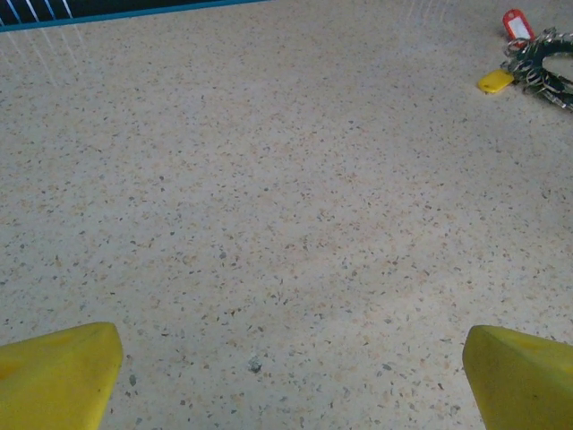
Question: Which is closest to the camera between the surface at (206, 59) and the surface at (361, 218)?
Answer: the surface at (361, 218)

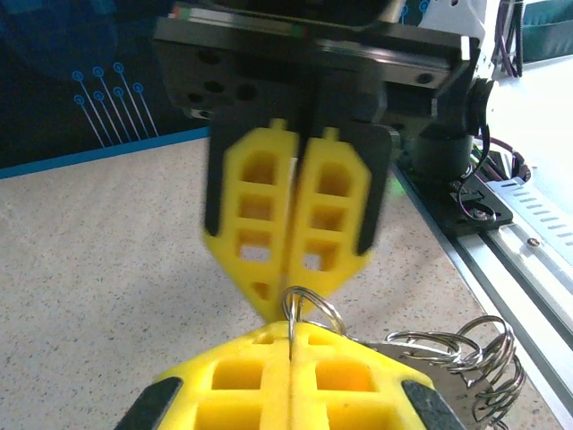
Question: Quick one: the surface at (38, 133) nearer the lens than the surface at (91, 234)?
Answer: no

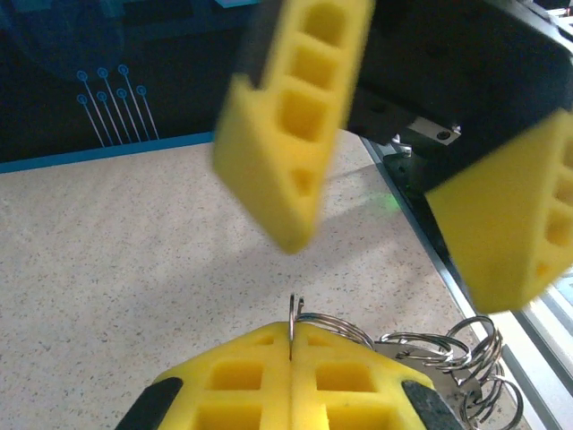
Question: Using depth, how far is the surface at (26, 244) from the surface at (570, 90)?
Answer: 0.554 m

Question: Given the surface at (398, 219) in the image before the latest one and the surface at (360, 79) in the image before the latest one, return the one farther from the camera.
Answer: the surface at (398, 219) in the image before the latest one

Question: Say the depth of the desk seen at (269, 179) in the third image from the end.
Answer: 0.268 m

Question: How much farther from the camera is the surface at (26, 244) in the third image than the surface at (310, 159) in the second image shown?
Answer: 0.349 m

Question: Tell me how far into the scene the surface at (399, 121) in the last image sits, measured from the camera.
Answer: 0.142 m

